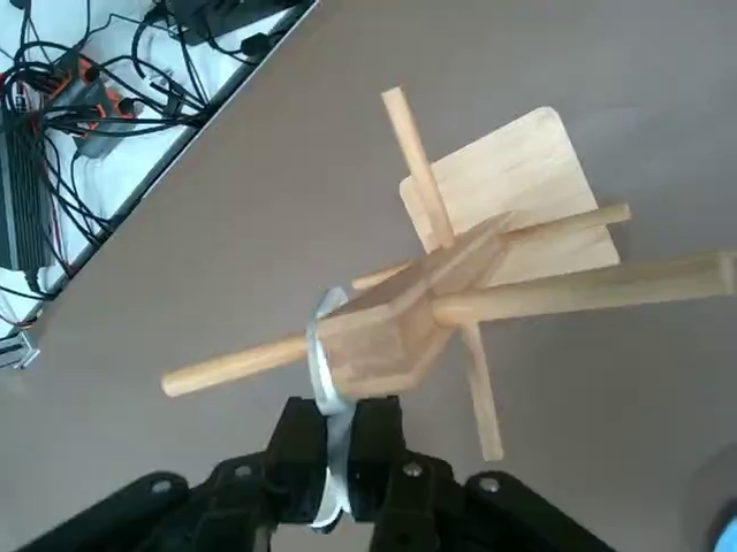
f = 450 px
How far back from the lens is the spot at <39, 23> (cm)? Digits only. 63.9
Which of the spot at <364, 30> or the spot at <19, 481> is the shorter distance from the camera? spot at <364, 30>
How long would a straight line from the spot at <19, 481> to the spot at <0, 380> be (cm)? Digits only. 22.5
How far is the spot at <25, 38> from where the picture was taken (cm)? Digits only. 65.7
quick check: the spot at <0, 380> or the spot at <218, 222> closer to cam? spot at <218, 222>
